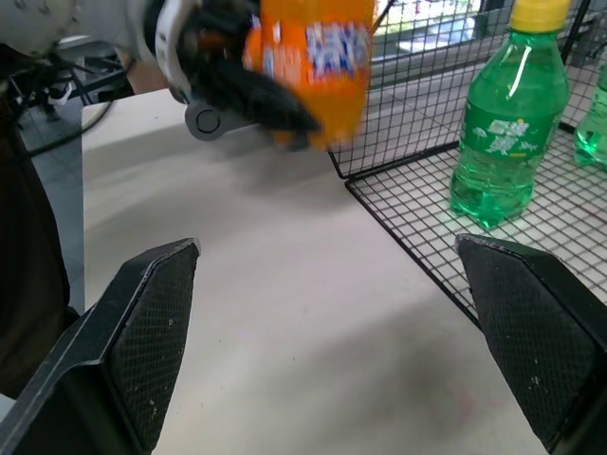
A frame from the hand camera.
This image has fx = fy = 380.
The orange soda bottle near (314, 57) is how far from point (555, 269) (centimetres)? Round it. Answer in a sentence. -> The distance of point (555, 269) from the orange soda bottle near (314, 57) is about 16 cm.
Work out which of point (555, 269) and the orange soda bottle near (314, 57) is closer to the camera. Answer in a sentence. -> Comparing point (555, 269) and the orange soda bottle near (314, 57), the smaller distance from the camera belongs to point (555, 269).
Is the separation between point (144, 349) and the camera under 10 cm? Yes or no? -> yes
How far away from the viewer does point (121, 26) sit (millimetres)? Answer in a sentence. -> The camera sees point (121, 26) at a depth of 242 mm.
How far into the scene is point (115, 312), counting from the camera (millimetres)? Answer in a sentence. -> The camera is separated from point (115, 312) by 63 mm.
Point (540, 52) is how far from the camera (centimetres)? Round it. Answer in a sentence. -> From the viewpoint of this photo, point (540, 52) is 23 cm away.
